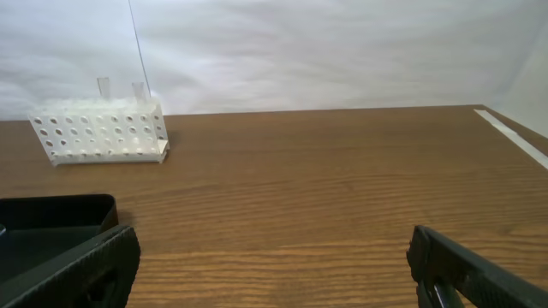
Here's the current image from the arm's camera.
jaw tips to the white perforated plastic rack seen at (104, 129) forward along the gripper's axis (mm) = 289
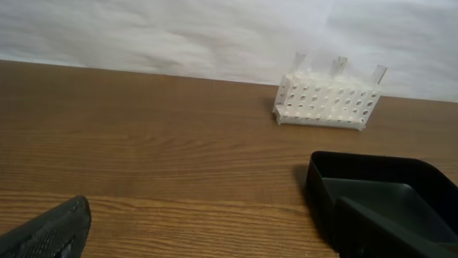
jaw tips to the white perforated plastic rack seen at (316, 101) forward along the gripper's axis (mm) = 358
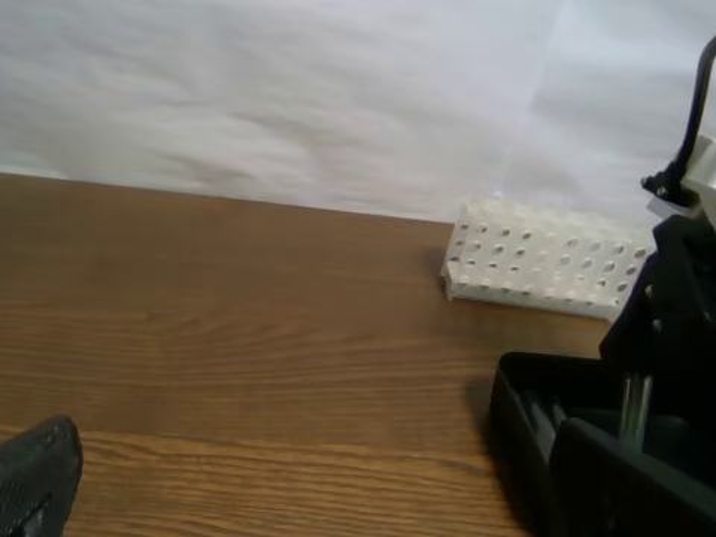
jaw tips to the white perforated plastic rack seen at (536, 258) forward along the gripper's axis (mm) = 357
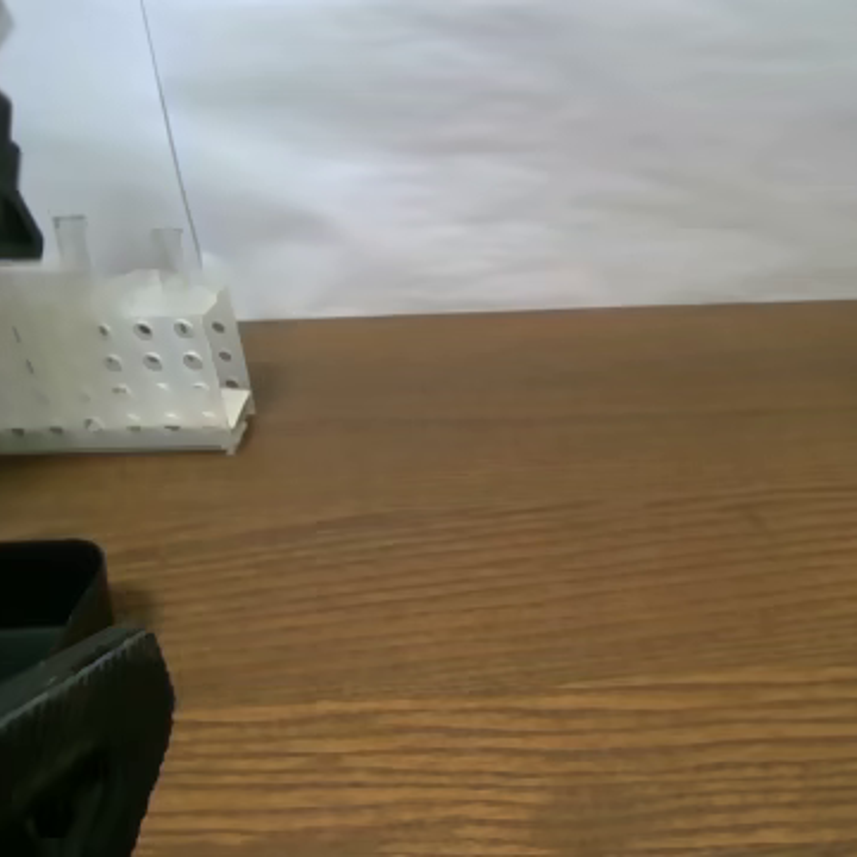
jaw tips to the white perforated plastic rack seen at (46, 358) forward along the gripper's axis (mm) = 288
